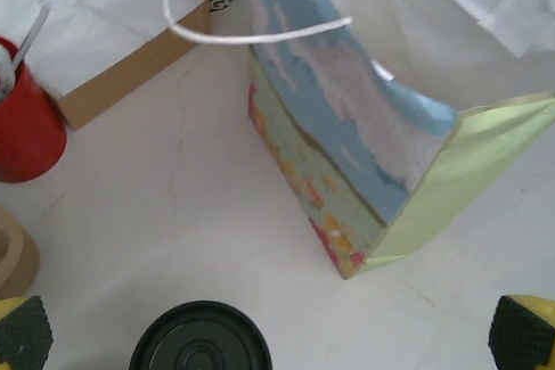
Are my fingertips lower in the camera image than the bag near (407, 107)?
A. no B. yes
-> B
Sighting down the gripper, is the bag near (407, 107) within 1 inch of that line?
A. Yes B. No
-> B
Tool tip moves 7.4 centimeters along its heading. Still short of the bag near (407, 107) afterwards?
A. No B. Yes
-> B
